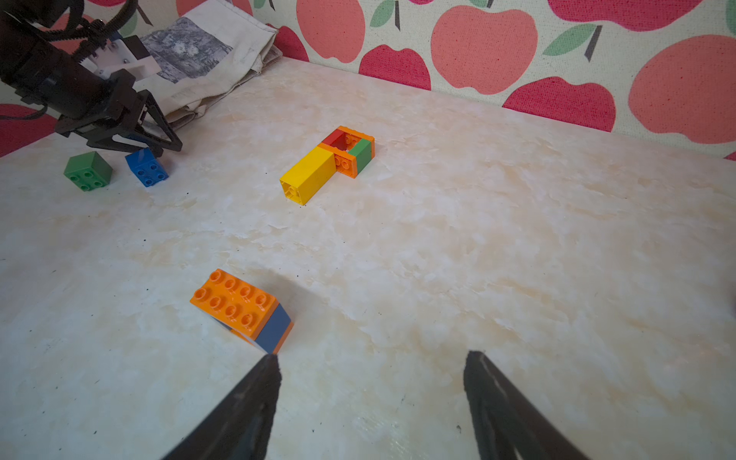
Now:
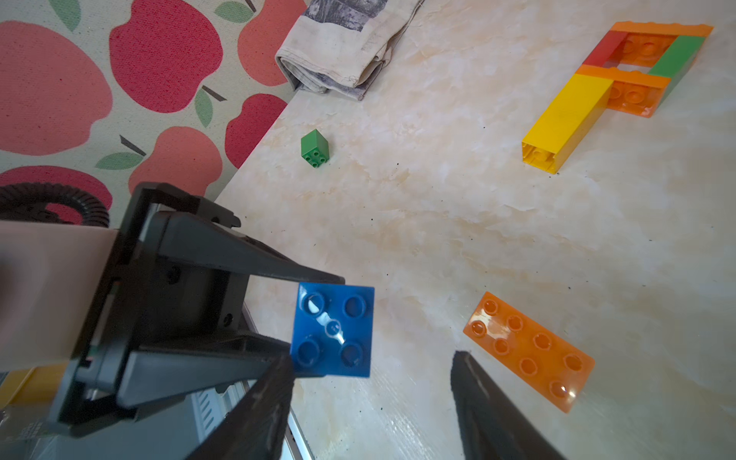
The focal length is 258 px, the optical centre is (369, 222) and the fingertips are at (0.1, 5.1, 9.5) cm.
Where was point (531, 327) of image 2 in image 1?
[242, 286]
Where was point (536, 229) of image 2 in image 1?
[285, 240]
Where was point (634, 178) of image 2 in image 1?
[342, 209]
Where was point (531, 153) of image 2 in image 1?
[288, 190]
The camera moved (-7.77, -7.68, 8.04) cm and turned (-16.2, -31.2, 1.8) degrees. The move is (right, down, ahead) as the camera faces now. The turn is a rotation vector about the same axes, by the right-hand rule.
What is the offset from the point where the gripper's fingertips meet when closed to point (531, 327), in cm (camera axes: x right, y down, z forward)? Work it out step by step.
Same point in image 1: (242, 286)
Lens distortion: small
Corrected for the turn = (242, 286) rotated by (16.2, 31.2, -1.8) degrees = (394, 209)
Shift in x = 394 − 531 = -137 px
Pixels from centre = 394 − 369 = 25 px
Depth = (focal length × move right − pixels from centre × move ahead) / shift = (258 × (-7.77) − 25 × 8.04) / (-137) = (-2004.66 − 201) / (-137) = -2205.66 / (-137) = 16.1 cm
Right of the camera ≈ 10.1 cm
Down from the camera ≈ 6.1 cm
Offset = (right, down, depth) − fingertips = (10.1, 6.1, 16.1) − (0.1, 5.1, 9.5) = (10.0, 1.0, 6.6) cm
Would closing now pinch that exact spot? no
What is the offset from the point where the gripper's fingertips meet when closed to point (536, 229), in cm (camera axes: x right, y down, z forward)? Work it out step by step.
Same point in image 1: (285, 240)
Lens distortion: small
Corrected for the turn = (285, 240) rotated by (16.2, 31.2, -1.8) degrees = (429, 165)
Shift in x = 429 − 536 = -107 px
Pixels from centre = 429 − 369 = 60 px
Depth = (focal length × move right − pixels from centre × move ahead) / shift = (258 × (-7.77) − 60 × 8.04) / (-107) = (-2004.66 − 482.4) / (-107) = -2487.06 / (-107) = 23.2 cm
Right of the camera = (x − centre x) × depth / focal length = (536 − 369) × 23.2 / 258 = 15.0 cm
Down from the camera = (y − centre y) × depth / focal length = (229 − 222) × 23.2 / 258 = 0.6 cm
Offset = (right, down, depth) − fingertips = (15.0, 0.6, 23.2) − (0.1, 5.1, 9.5) = (14.9, -4.5, 13.7) cm
Would closing now pinch that exact spot? no
